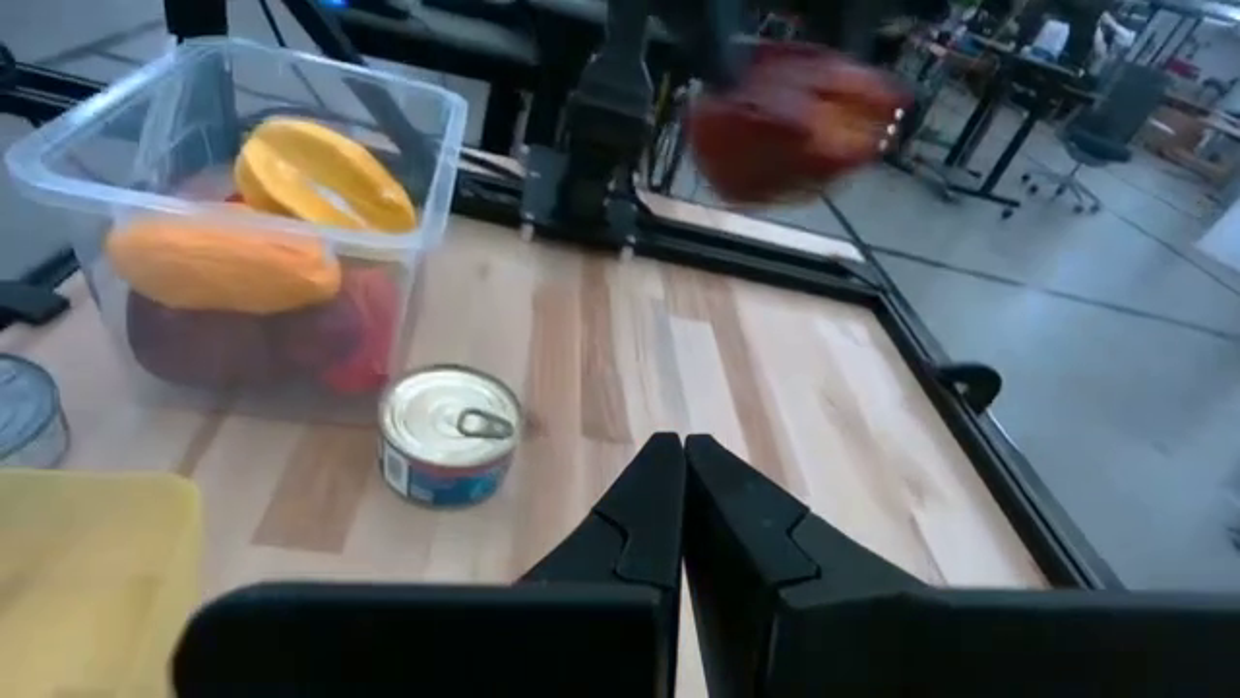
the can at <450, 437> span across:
7.9 centimeters
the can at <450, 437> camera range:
36.6 centimeters
